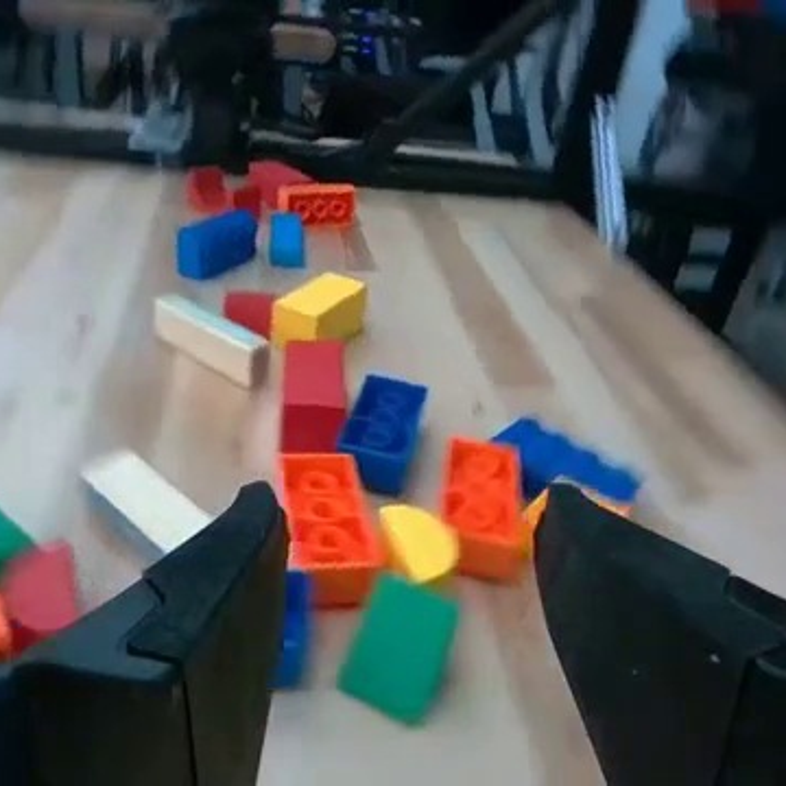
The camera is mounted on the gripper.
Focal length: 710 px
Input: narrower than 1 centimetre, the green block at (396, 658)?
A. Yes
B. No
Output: B. No
